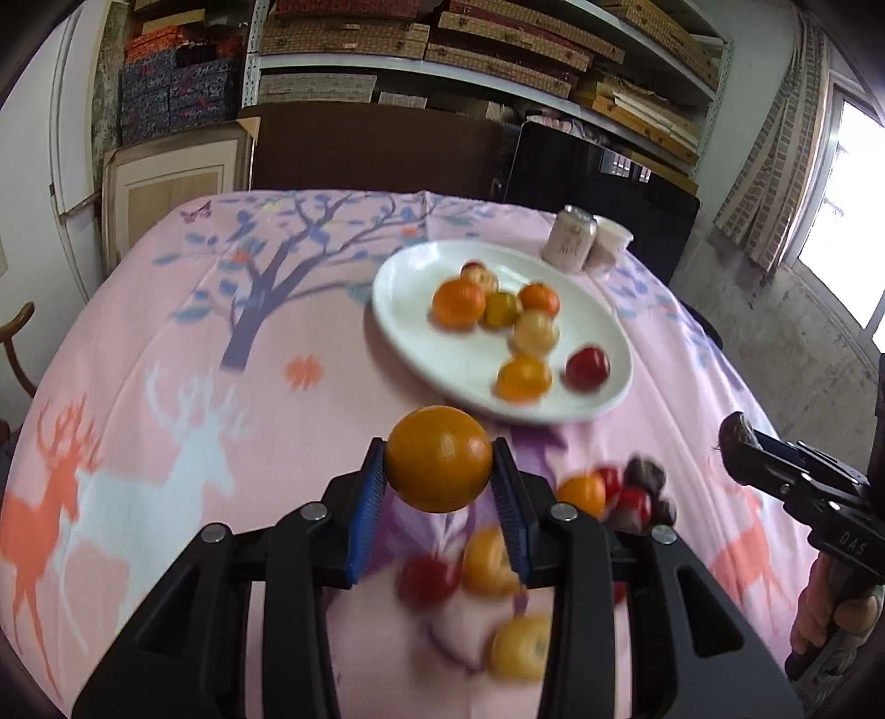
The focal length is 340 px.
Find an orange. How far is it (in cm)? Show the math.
Location: (437, 455)
Endpoints: (385, 459), (492, 459)
Apparent size = 492 - 385 = 107 px
Actual size ≈ 3.4 cm
Distance from the camera = focal length * actual size / apparent size = 340 * 3.4 / 107 = 10.8 cm
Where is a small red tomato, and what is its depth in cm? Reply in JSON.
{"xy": [588, 365], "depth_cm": 26.5}
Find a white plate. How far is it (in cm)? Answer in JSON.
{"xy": [462, 365], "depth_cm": 27.9}
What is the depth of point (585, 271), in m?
0.494
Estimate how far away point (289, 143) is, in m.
0.848
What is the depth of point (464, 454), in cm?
10.1
